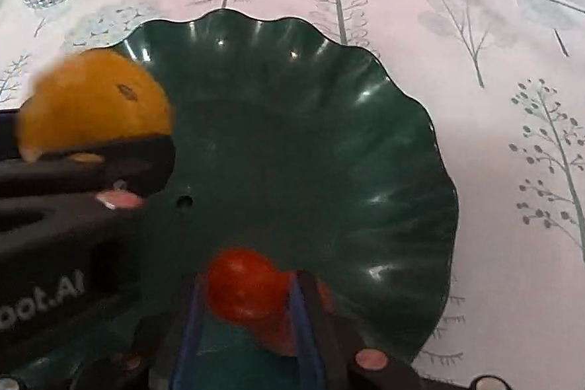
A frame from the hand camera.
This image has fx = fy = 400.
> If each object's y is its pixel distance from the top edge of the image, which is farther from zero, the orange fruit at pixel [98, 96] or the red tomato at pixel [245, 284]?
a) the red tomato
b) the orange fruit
a)
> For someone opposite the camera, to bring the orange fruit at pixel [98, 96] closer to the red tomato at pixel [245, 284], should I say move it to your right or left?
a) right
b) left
b)
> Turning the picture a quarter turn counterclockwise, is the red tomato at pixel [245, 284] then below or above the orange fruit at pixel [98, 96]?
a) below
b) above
b)
